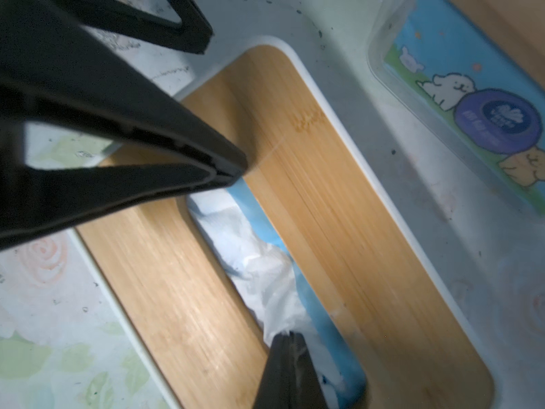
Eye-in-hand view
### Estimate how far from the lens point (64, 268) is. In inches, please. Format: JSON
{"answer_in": 7.0}

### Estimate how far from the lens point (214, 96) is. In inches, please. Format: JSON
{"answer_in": 4.1}

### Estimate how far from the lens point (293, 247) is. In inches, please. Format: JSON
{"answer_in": 3.8}

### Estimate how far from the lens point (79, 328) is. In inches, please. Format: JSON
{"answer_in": 7.0}

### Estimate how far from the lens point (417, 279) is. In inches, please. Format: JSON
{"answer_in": 3.6}

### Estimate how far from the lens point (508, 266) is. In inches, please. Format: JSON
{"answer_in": 6.0}

